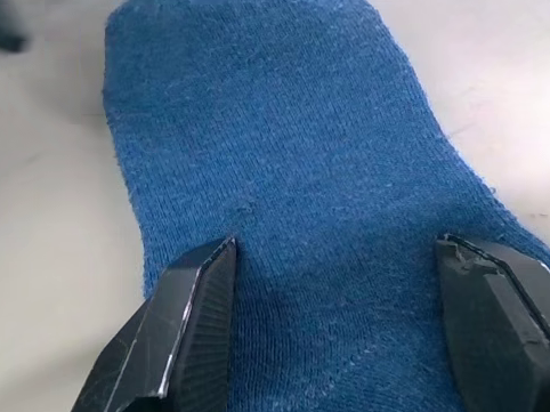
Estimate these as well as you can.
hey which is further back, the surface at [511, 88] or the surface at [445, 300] surface at [511, 88]
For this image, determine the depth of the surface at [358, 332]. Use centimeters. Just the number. 9.1
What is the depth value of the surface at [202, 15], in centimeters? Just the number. 11.8
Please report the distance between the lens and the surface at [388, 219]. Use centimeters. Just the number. 9.9
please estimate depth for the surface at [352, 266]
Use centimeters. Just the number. 9.6
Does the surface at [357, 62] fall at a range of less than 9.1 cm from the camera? no
